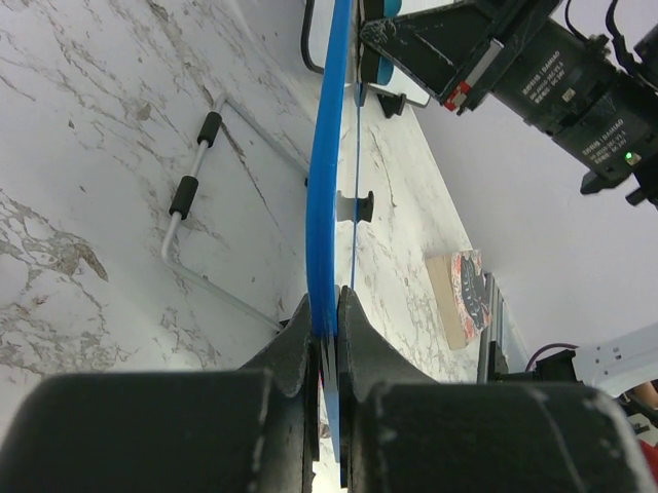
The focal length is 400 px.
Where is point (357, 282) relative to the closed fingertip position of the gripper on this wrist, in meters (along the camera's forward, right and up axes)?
(0.239, 0.023, -0.014)

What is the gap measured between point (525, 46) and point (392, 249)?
267 mm

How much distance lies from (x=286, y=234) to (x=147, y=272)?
126 mm

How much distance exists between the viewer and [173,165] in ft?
0.80

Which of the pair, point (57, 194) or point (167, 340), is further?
point (167, 340)

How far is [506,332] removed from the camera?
853 mm

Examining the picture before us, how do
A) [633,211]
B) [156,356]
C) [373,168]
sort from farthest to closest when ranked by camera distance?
[633,211]
[373,168]
[156,356]

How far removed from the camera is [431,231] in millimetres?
627

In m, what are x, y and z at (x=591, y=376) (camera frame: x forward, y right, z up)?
(0.543, 0.351, -0.175)

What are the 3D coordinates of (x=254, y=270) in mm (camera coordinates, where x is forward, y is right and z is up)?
(276, -55, -15)

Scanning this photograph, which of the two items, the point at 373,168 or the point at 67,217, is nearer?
the point at 67,217

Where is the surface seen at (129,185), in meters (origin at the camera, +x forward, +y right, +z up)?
(0.214, -0.110, 0.034)

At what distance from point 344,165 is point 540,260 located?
60.5 cm

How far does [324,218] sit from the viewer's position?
9.2 cm

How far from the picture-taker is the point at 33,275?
0.543 feet

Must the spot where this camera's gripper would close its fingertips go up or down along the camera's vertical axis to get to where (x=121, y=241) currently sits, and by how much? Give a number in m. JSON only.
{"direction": "up", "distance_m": 0.022}

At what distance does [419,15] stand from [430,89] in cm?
5.2

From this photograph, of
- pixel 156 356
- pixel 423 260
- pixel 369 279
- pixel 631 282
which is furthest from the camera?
pixel 631 282

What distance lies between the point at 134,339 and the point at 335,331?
133 millimetres

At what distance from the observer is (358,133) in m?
0.49

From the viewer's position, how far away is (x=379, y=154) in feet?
1.75

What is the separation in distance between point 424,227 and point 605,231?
1.390ft

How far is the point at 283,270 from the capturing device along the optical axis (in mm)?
302

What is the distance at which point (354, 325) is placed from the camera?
0.11 meters

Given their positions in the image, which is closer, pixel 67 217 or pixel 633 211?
pixel 67 217

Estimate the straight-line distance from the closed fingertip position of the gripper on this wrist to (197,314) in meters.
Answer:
0.11

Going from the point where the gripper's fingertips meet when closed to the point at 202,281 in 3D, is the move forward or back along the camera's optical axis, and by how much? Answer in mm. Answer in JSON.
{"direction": "forward", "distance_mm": 84}
